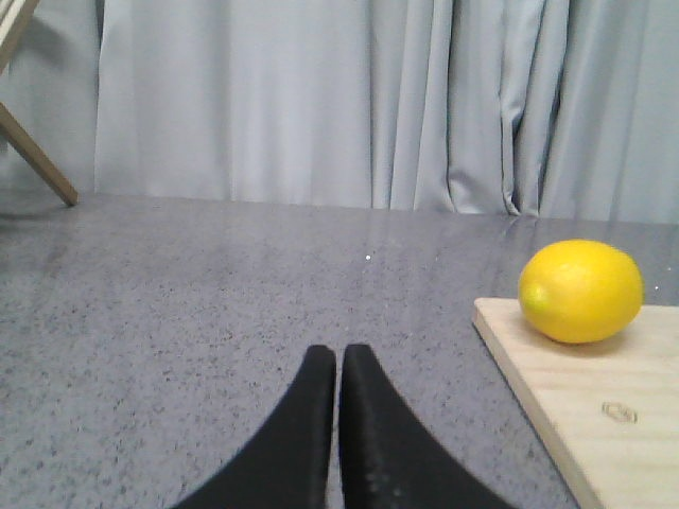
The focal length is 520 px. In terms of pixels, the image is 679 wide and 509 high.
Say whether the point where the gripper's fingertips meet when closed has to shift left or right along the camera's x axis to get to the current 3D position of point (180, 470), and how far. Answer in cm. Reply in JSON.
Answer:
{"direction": "left", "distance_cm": 7.2}

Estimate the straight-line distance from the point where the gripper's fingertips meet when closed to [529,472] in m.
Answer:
0.18

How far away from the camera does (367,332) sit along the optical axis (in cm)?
37.7

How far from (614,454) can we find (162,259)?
1.289 ft

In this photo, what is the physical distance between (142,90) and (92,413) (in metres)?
0.49

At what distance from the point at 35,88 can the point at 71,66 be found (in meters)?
0.06

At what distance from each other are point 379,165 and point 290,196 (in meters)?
0.13

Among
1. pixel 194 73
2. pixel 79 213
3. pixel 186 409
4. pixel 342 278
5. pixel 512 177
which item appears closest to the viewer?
pixel 186 409

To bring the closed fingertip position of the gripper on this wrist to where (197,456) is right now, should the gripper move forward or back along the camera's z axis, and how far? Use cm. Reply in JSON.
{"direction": "forward", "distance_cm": 13.3}

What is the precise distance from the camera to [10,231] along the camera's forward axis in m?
0.54

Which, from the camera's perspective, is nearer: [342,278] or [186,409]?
[186,409]

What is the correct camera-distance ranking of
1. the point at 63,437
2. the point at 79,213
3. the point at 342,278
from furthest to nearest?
1. the point at 79,213
2. the point at 342,278
3. the point at 63,437

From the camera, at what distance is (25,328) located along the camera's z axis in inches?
13.99

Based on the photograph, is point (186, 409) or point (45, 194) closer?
point (186, 409)

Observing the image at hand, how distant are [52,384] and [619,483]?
29.0cm

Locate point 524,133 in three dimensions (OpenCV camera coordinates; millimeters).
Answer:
(241, -131, 686)

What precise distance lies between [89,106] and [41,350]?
0.44 metres

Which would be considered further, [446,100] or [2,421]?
[446,100]

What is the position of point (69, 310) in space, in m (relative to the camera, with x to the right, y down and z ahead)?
(-0.197, 0.056, 0.384)

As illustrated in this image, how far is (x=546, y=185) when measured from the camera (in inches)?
28.28

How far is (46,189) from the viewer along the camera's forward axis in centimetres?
71.2

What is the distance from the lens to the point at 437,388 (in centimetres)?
31.5

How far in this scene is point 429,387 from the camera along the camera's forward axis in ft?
1.03

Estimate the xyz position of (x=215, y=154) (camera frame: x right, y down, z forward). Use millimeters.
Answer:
(-166, -106, 700)

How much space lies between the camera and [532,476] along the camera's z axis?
25.0 centimetres

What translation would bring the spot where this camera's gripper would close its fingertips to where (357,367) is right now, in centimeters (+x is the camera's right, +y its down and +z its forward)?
(0.4, -0.7, -1.6)

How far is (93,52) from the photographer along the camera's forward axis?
2.160 ft
